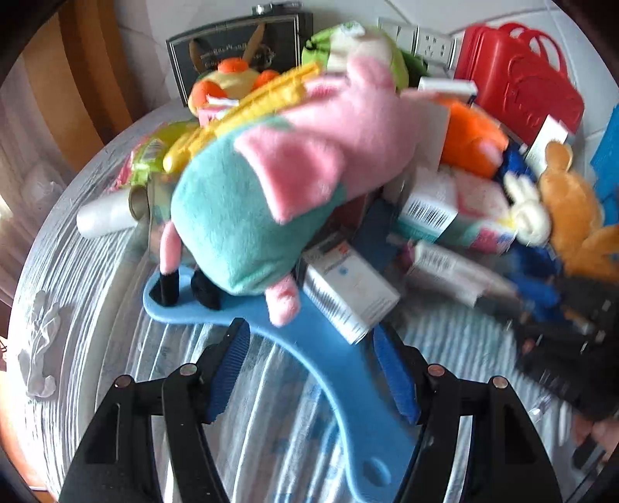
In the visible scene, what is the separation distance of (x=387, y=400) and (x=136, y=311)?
20.6 cm

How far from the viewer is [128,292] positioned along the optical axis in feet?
0.556

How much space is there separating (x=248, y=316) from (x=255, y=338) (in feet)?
0.059

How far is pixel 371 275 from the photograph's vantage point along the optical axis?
0.138m

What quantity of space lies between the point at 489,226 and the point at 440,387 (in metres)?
0.159

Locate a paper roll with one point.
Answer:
(104, 217)

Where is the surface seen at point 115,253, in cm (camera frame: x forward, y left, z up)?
(19.8, 21.2, 0.9)

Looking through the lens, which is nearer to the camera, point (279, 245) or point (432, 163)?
point (279, 245)

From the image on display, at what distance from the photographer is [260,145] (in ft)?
0.331

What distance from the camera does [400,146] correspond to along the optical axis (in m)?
0.117

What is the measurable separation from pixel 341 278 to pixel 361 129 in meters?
0.083

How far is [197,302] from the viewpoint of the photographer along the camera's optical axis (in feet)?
0.509

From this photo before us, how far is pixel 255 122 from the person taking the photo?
11.5cm

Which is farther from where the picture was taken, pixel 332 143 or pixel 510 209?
pixel 510 209

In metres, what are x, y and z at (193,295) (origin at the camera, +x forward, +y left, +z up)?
(0.157, 0.083, -0.025)

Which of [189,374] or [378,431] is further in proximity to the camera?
[378,431]

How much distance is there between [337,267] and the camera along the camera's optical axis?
5.47 inches

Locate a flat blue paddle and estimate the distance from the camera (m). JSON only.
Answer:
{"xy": [341, 368], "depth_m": 0.134}

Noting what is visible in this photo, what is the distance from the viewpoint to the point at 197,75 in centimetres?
32.2

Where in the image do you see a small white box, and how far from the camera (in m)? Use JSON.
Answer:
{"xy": [348, 298], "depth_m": 0.129}
